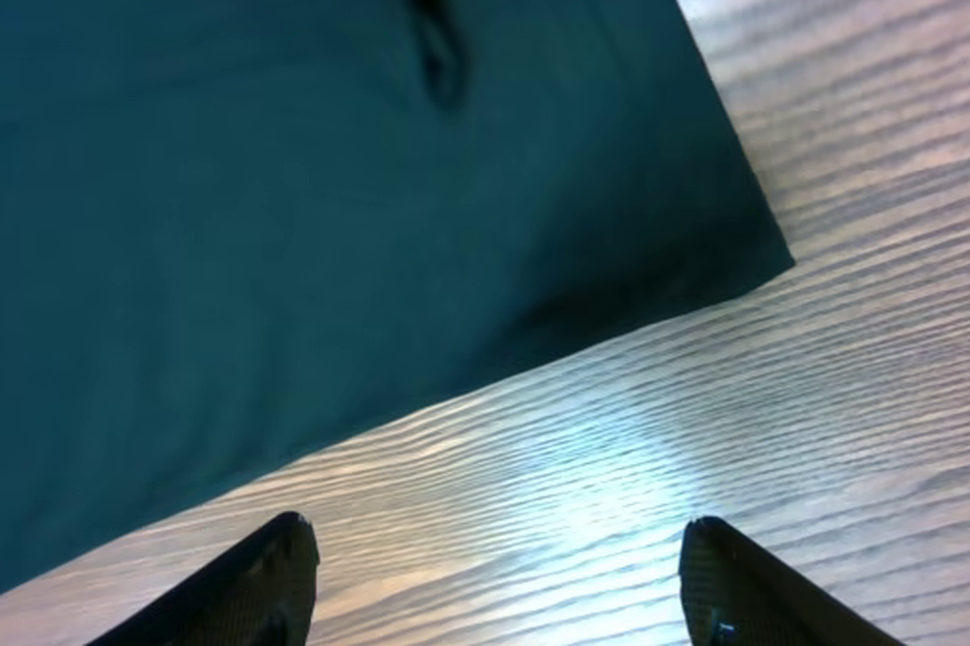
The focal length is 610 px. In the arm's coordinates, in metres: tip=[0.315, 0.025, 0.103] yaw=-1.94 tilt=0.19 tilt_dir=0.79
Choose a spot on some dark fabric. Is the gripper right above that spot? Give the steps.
Dark fabric: pixel (287, 206)
Spot straight below the gripper: (557, 315)
Offset right in the image ≈ -0.091 m
Offset up in the image ≈ 0.032 m
Image right, in the arm's axes = (cos(yaw), sin(yaw)) = (cos(-1.94), sin(-1.94)) = (-0.361, -0.933)
Image up, in the arm's axes = (-sin(yaw), cos(yaw)) = (0.933, -0.361)
Move = offset right * image right + offset up * image up = -0.091 * (-0.361, -0.933) + 0.032 * (0.933, -0.361) = (0.063, 0.073) m
Target = tip + move = (0.315, 0.025) + (0.063, 0.073) = (0.378, 0.098) m
Distance to move = sqrt(0.063^2 + 0.073^2) = 0.096 m
Lined up (within 0.02 m)? 0.096 >= 0.02, so no
